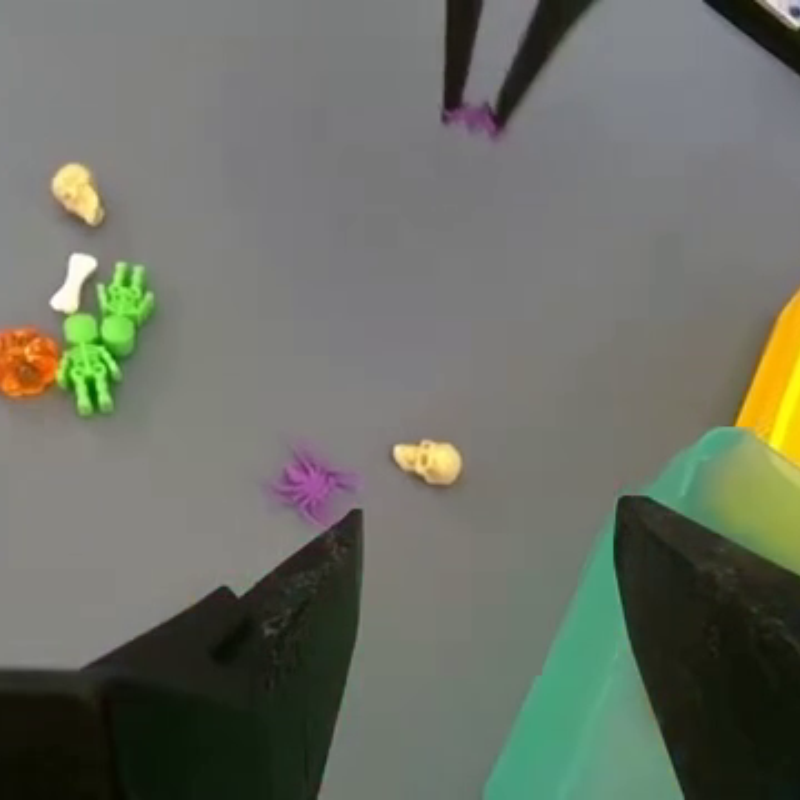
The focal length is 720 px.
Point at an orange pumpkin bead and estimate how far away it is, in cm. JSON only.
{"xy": [16, 358], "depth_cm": 23.7}
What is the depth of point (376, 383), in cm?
28.1
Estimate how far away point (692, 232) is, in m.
0.372
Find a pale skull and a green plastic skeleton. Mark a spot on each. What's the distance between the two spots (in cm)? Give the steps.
Pale skull: at (81, 198), depth ≈ 26.7 cm
Green plastic skeleton: at (118, 336), depth ≈ 24.7 cm
Gap in the image plane ≈ 5.8 cm
Depth gap = 26.7 - 24.7 = 2.0 cm
Distance = √(gap in the image plane² + depth gap²) = √(5.8² + 2.0²) = 6.1 cm
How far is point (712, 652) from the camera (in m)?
0.075
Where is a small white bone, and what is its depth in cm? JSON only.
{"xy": [72, 283], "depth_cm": 25.7}
